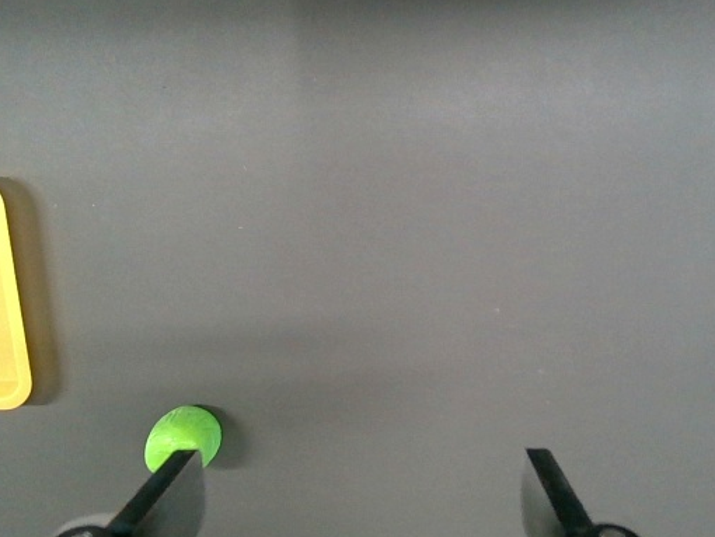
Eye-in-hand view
Operator: Distance from the point at column 370, row 476 to the point at column 198, row 167? Report lengths in centimeters. A rough figure will do.
Robot: 40
Operator: Is the gap between the camera and the point at column 705, row 184 smaller than 25 centimeters?
Robot: nope
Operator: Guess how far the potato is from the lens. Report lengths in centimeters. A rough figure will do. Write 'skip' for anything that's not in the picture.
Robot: skip
Operator: What depth would a depth sensor at the camera report for the apple? Report lengths in centimeters. A rough figure will do. Write 'skip' for anything that's not in the picture.
Robot: 59
